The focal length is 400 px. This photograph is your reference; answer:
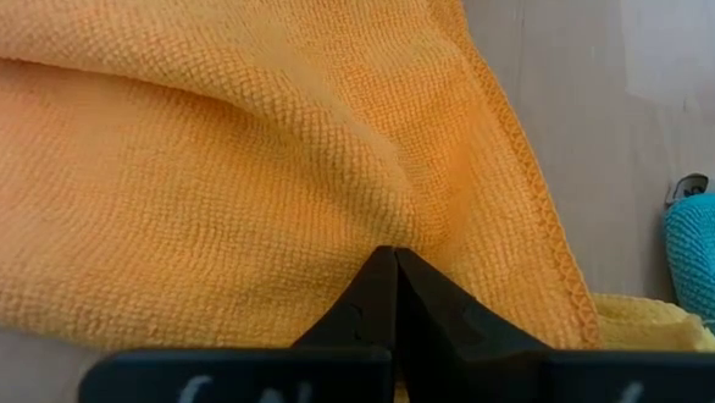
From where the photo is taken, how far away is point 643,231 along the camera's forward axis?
0.436 feet

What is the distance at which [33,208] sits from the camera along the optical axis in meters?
0.10

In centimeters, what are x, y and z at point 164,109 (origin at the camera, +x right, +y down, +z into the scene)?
(-5.4, -2.6, 11.0)

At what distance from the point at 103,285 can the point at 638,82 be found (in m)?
0.20

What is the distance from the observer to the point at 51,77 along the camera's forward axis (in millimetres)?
109

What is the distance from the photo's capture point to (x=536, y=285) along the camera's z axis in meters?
0.10

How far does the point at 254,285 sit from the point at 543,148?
10.7 cm

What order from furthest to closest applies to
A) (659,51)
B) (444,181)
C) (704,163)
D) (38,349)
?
(659,51) → (704,163) → (444,181) → (38,349)

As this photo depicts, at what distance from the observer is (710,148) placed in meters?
0.16

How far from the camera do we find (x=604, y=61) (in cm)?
16.6

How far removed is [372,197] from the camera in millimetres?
107

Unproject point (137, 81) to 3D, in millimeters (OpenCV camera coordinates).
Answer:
(-62, -34, 111)

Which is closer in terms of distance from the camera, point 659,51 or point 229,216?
point 229,216

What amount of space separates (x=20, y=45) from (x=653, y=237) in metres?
0.20

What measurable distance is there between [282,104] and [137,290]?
0.189ft

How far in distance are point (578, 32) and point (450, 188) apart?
0.360 ft

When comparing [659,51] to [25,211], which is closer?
[25,211]

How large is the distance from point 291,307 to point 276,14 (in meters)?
0.09

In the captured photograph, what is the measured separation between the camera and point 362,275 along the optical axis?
0.287 feet

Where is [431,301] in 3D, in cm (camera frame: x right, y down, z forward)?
(1.4, 1.9, 7.4)

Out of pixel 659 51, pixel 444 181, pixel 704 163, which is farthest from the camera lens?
pixel 659 51

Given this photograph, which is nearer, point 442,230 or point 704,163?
point 442,230

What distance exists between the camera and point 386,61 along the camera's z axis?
132 millimetres
